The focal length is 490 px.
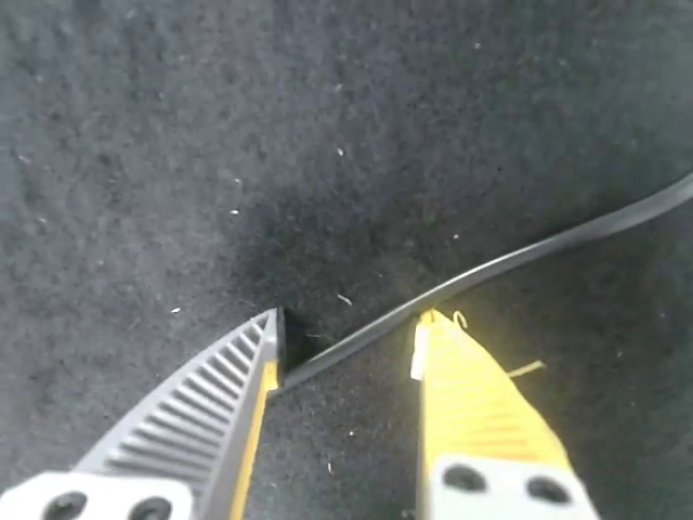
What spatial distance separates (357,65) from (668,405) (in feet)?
0.386

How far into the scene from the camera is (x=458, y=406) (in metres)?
0.090

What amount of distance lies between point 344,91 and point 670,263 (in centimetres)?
8.7

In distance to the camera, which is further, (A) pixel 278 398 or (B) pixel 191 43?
(A) pixel 278 398

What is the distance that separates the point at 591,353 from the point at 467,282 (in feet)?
0.128

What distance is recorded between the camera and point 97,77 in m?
0.099

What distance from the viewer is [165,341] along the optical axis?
0.119m

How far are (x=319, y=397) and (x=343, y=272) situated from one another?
3.5 centimetres

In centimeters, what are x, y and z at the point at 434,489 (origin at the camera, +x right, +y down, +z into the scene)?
(1.5, 3.4, 7.1)

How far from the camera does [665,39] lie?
10.1 cm

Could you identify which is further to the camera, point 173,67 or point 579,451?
point 579,451

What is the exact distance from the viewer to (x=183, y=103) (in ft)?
0.332

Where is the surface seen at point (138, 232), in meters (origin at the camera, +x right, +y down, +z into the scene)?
(-0.043, -0.005, 0.110)

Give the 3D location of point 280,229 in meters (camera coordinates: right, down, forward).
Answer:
(-0.012, -0.005, 0.111)

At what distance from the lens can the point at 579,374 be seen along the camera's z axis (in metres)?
0.127

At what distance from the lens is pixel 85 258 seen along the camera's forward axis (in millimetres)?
112

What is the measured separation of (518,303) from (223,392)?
72 millimetres

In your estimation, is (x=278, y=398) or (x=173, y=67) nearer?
(x=173, y=67)

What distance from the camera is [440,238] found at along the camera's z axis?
113 millimetres

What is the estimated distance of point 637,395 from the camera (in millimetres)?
129
